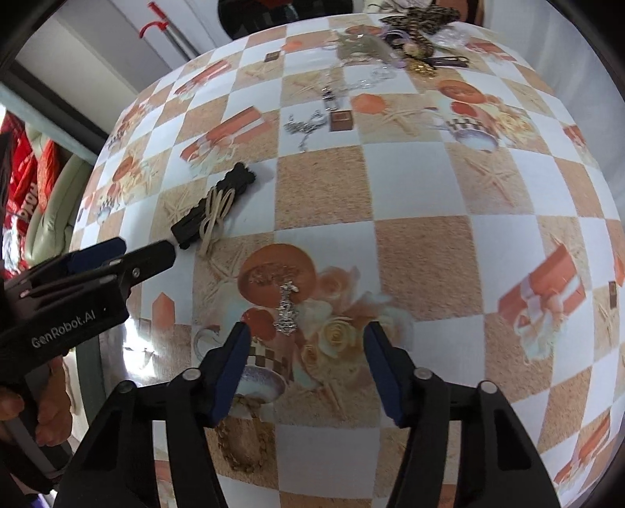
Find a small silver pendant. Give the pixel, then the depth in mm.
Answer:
(287, 308), 146 mm

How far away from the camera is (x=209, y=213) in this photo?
0.17 metres

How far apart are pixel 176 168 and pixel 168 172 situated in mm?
12

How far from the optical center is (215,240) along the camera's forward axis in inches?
6.73

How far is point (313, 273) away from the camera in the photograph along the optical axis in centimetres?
14.7

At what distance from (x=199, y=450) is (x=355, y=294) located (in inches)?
4.49

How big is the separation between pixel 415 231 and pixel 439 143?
0.08 m

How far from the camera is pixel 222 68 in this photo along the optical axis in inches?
9.59

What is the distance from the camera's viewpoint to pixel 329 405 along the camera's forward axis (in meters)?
0.13

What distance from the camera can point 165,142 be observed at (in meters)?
0.23

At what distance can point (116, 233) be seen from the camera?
21.6 cm

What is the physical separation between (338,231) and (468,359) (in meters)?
0.12

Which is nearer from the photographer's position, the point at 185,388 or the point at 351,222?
the point at 185,388

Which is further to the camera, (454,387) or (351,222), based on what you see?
(351,222)

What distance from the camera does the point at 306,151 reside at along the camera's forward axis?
0.558 ft

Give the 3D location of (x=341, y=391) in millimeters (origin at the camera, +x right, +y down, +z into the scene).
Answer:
(21, 73, 126)

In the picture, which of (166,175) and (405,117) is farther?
(166,175)

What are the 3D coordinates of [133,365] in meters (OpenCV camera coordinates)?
(-0.163, 0.093, 0.169)
